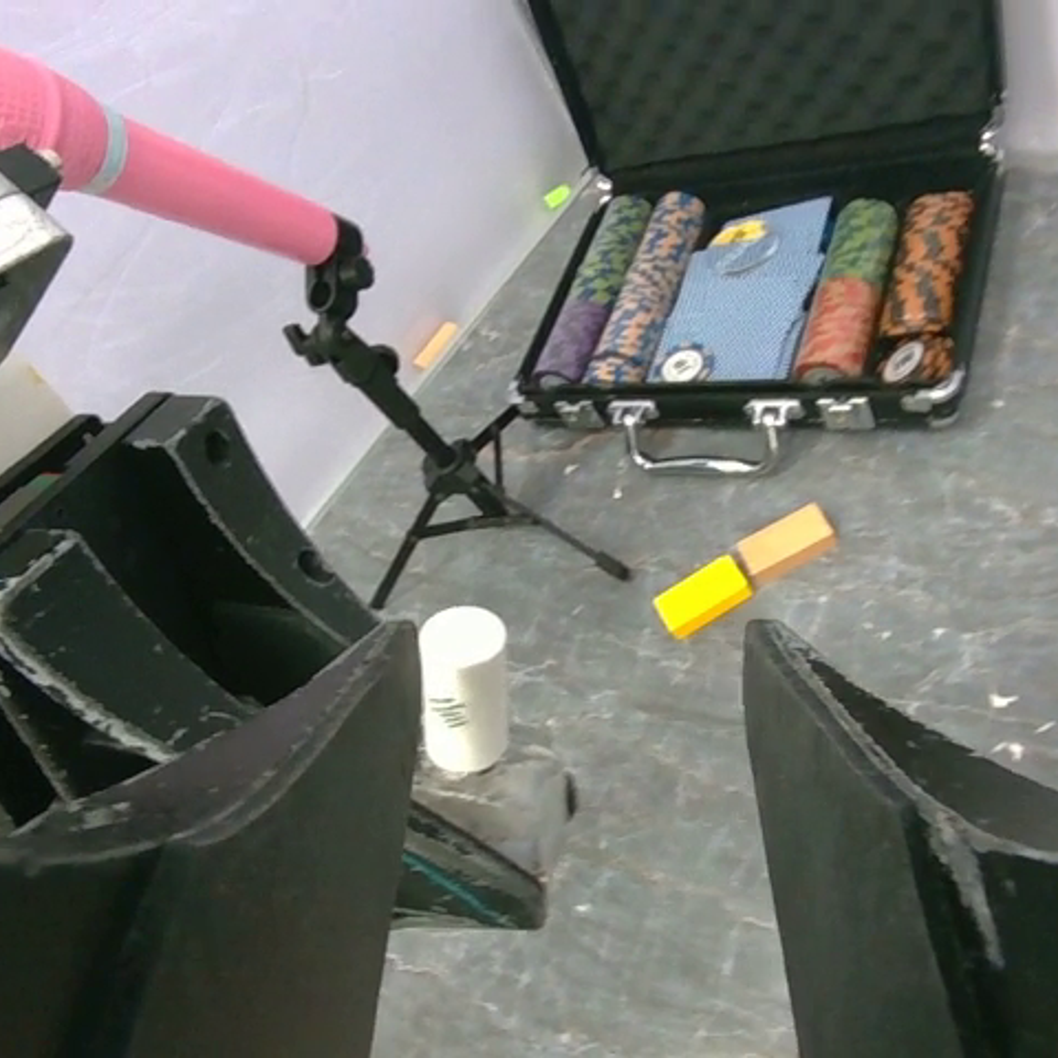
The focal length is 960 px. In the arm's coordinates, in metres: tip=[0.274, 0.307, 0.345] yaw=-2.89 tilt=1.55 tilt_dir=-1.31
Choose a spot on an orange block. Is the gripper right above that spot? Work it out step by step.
Orange block: at (801, 534)
Where the gripper would land: (922, 1026)
Gap right in the image ≈ -0.012 m
Gap up in the image ≈ 0.245 m
Image right, in the arm's axes = (cos(yaw), sin(yaw)) = (cos(-2.89), sin(-2.89)) = (-0.969, -0.249)
Image up, in the arm's axes = (-sin(yaw), cos(yaw)) = (0.249, -0.969)
Move = gap right * image right + gap up * image up = -0.012 * (-0.969, -0.249) + 0.245 * (0.249, -0.969) = (0.073, -0.234) m
Target = tip + move = (0.274, 0.307) + (0.073, -0.234) = (0.347, 0.073) m
Distance to move = sqrt(0.073^2 + (-0.234)^2) = 0.245 m
Lined up (within 0.02 m)? 0.245 >= 0.02, so no
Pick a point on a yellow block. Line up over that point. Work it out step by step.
Yellow block: at (710, 589)
Where the gripper would land: (922, 1026)
Gap right in the image ≈ -0.067 m
Gap up in the image ≈ 0.224 m
Image right, in the arm's axes = (cos(yaw), sin(yaw)) = (cos(-2.89), sin(-2.89)) = (-0.969, -0.249)
Image up, in the arm's axes = (-sin(yaw), cos(yaw)) = (0.249, -0.969)
Move = gap right * image right + gap up * image up = -0.067 * (-0.969, -0.249) + 0.224 * (0.249, -0.969) = (0.121, -0.200) m
Target = tip + move = (0.274, 0.307) + (0.121, -0.200) = (0.395, 0.107) m
Distance to move = sqrt(0.121^2 + (-0.200)^2) = 0.234 m
Lined up already (within 0.02 m)? 0.234 >= 0.02, so no
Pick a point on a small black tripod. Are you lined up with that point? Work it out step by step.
Small black tripod: at (340, 276)
Where the gripper would land: (922, 1026)
Gap right in the image ≈ -0.194 m
Gap up in the image ≈ 0.333 m
Image right, in the arm's axes = (cos(yaw), sin(yaw)) = (cos(-2.89), sin(-2.89)) = (-0.969, -0.249)
Image up, in the arm's axes = (-sin(yaw), cos(yaw)) = (0.249, -0.969)
Move = gap right * image right + gap up * image up = -0.194 * (-0.969, -0.249) + 0.333 * (0.249, -0.969) = (0.271, -0.274) m
Target = tip + move = (0.274, 0.307) + (0.271, -0.274) = (0.545, 0.033) m
Distance to move = sqrt(0.271^2 + (-0.274)^2) = 0.385 m
Lined up (within 0.02 m)? 0.385 >= 0.02, so no
